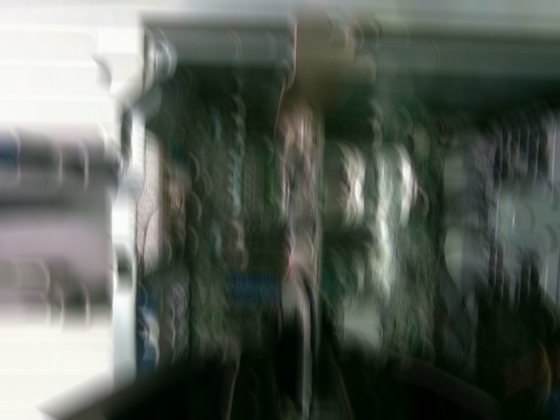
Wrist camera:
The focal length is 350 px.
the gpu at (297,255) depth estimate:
149 mm
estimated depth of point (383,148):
387 mm
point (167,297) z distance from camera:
299 mm
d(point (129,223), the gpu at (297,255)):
141 mm
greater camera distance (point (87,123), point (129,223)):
Point (87,123)
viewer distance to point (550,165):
316 mm
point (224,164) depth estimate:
382 mm
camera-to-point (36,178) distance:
389 mm
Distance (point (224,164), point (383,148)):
179 mm
